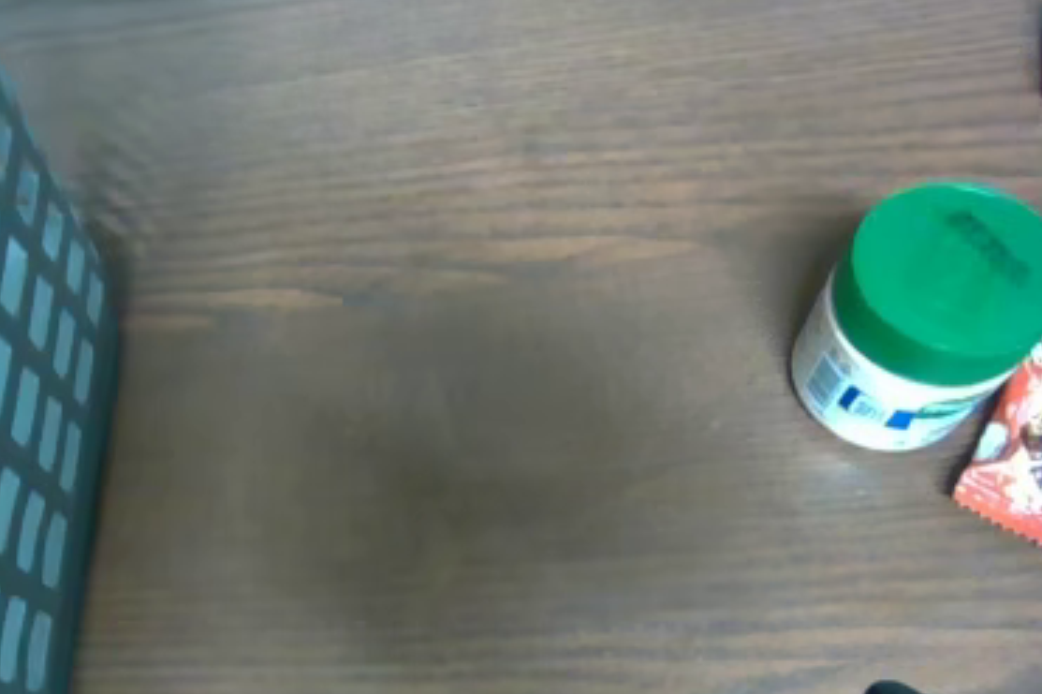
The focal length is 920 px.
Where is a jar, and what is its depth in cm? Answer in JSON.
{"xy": [939, 307], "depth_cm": 28.6}
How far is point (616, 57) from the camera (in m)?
0.452
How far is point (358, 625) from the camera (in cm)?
35.4
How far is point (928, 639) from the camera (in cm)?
32.5
